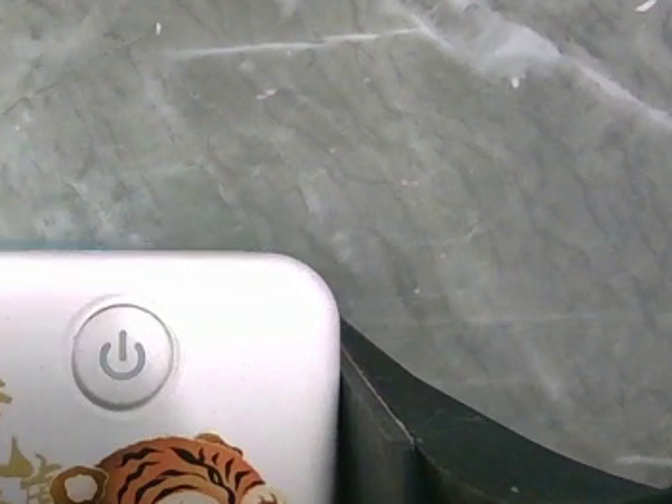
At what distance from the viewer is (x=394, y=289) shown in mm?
202

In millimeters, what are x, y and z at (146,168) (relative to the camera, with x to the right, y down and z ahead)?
(-45, -19, 189)

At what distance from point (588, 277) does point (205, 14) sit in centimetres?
11.0

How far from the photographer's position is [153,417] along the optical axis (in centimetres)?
10.1

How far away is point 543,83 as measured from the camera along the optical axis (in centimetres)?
20.5

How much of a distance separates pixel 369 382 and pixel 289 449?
1.3 cm

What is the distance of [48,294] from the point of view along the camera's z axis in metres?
0.102

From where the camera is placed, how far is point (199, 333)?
0.105m

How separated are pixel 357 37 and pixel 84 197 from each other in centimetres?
7.4

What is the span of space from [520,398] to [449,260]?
37mm

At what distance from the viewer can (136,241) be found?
19.0cm

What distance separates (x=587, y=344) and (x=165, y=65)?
0.119 meters

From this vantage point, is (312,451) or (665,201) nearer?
(312,451)

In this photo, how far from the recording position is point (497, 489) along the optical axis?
0.073 meters

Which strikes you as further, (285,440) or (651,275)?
(651,275)

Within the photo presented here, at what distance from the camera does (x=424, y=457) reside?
0.086 m

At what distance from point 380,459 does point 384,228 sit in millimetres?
105

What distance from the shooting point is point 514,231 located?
0.676 feet

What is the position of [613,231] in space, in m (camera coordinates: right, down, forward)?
(0.064, -0.005, 0.211)

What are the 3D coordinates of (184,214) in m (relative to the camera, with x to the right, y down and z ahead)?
(-0.036, -0.009, 0.192)

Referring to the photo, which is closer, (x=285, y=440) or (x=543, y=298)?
(x=285, y=440)
